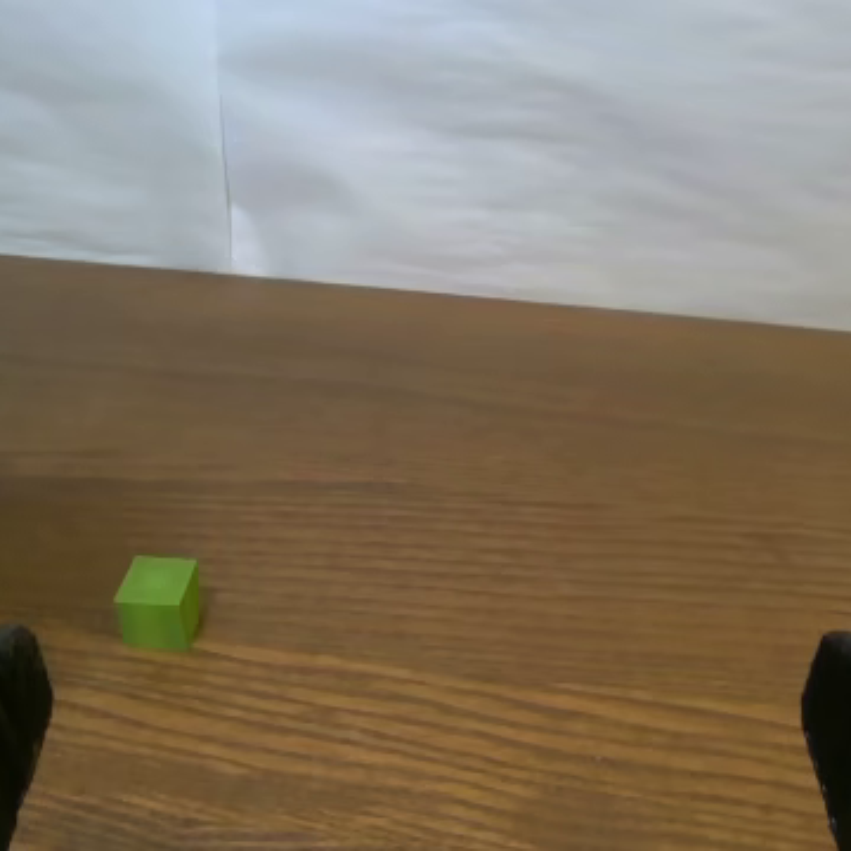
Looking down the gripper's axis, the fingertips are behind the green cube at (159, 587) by 17 centimeters.
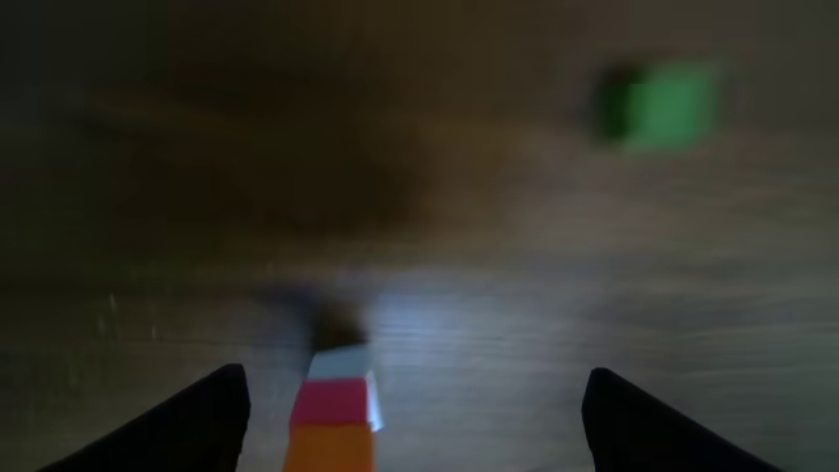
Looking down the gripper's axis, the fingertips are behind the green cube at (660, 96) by 10 centimeters.
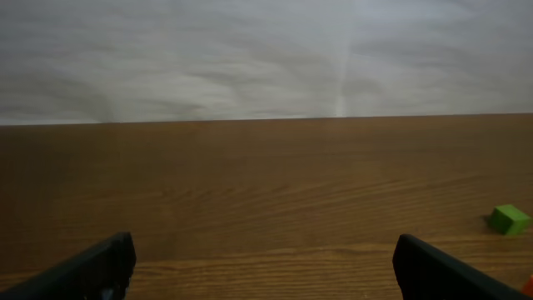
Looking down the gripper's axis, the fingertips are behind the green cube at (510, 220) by 21 centimeters.
